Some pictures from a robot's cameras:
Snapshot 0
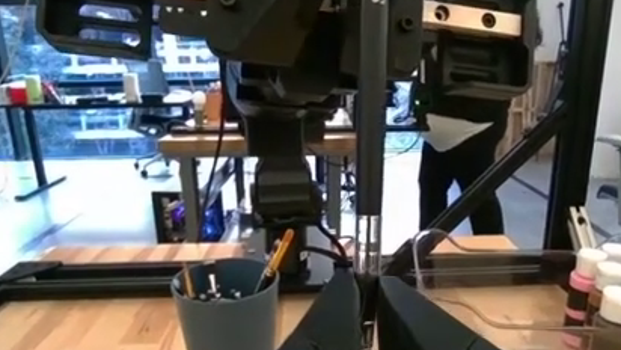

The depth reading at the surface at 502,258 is 62 cm.
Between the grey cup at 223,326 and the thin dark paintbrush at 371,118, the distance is 29 cm.
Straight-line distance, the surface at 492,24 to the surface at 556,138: 45 cm.
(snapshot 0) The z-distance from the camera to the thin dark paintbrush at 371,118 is 10 cm.
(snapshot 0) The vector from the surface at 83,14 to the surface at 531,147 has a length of 53 cm.
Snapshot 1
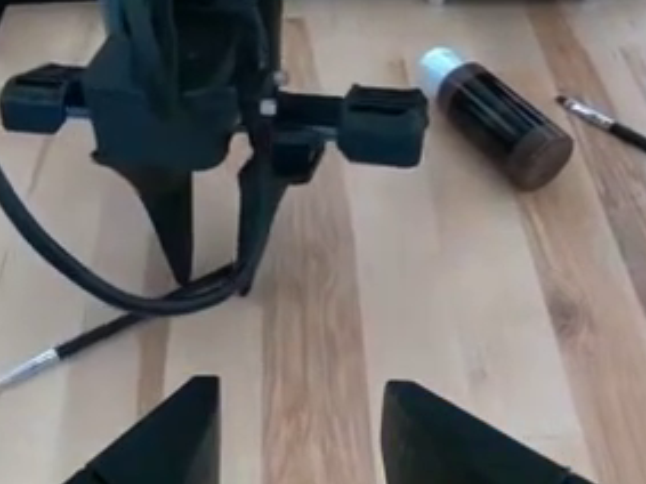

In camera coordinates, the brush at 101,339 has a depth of 34 cm.
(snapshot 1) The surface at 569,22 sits 52 cm from the camera.
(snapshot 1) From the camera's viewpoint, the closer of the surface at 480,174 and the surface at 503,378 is the surface at 503,378.
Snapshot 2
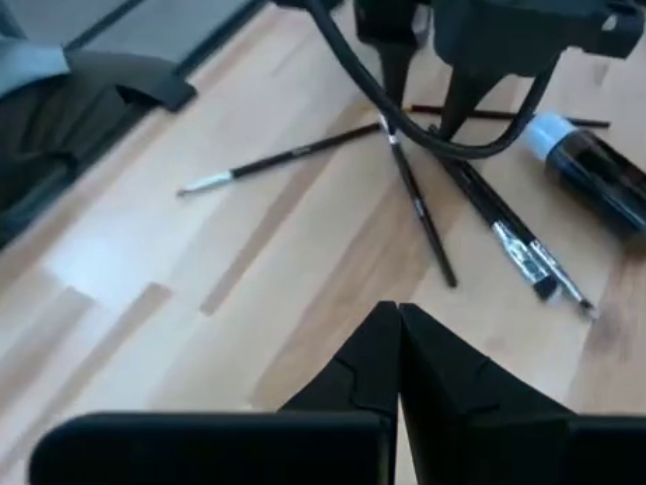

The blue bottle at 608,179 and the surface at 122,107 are 33 cm apart.
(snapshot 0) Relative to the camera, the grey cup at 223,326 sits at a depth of 36 cm.
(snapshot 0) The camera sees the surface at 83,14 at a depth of 18 cm.
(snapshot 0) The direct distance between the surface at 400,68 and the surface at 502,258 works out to 52 cm.
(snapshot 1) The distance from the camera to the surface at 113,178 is 41 cm.
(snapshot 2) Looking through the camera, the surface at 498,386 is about 6 cm away.
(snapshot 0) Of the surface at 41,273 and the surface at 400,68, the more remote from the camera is the surface at 41,273.
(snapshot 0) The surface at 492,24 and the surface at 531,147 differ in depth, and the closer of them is the surface at 492,24.
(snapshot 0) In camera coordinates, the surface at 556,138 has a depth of 59 cm.
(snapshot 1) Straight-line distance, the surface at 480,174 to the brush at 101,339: 22 cm.
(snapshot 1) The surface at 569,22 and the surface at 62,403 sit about 41 cm from each other.
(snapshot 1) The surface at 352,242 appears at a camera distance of 38 cm.
